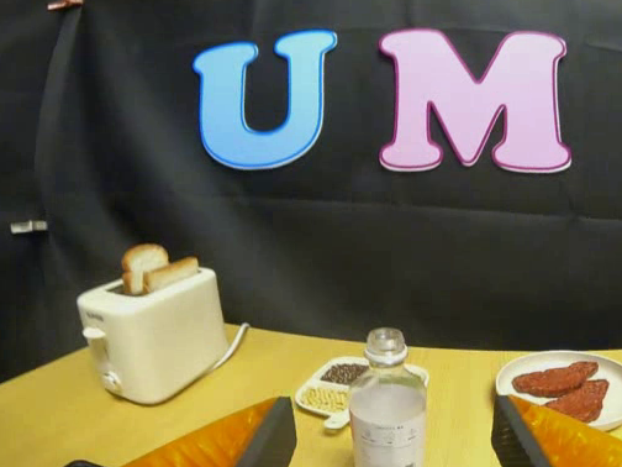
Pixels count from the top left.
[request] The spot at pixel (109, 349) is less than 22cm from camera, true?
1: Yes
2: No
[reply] 2
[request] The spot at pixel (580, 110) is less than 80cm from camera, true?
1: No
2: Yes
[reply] 2
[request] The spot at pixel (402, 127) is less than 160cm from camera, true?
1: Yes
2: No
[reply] 1
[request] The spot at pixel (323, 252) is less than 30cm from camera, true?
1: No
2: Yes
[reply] 1
